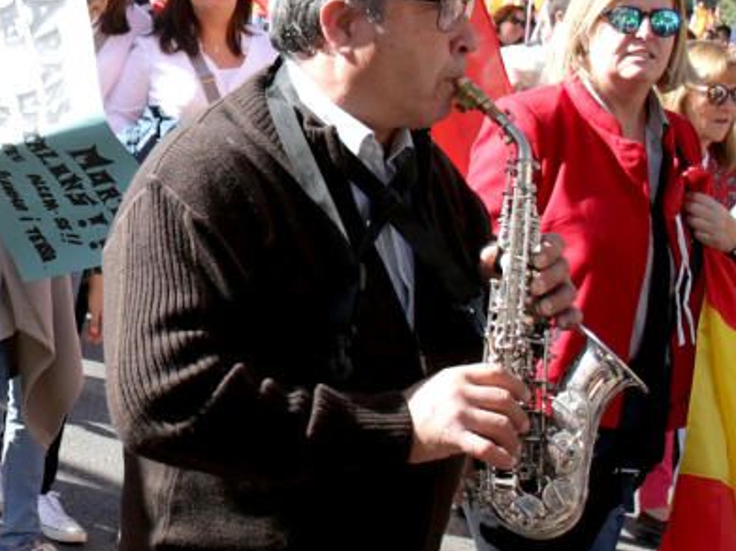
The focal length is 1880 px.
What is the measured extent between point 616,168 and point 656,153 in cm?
18

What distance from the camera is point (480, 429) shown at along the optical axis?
88.8 inches

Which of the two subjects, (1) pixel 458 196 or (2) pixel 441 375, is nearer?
(2) pixel 441 375

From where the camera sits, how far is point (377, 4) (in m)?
2.48

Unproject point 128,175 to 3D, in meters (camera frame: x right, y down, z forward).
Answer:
(-0.40, -0.17, 3.13)

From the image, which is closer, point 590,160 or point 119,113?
point 590,160

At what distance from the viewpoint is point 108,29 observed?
5641 millimetres

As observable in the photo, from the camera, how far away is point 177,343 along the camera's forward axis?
232 cm

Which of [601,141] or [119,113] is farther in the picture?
[119,113]

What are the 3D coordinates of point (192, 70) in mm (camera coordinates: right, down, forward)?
(-520, -609, 5593)

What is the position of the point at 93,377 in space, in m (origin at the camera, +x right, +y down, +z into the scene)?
(-1.25, 0.46, 8.54)

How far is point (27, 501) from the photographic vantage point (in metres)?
5.62

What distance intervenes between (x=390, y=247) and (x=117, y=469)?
4.58m

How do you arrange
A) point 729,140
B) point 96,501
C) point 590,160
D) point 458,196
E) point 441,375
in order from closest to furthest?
point 441,375 → point 458,196 → point 590,160 → point 729,140 → point 96,501

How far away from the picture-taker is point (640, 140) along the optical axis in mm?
4068

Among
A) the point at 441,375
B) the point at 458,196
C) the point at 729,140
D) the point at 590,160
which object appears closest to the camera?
the point at 441,375

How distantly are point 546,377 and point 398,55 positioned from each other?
629 millimetres

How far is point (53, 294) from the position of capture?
3.84 m

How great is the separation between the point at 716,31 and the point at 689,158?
299 inches

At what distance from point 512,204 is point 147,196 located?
2.09ft

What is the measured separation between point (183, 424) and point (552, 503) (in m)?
0.62

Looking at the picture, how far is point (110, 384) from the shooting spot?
2.43 metres

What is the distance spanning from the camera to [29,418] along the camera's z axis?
3.94m
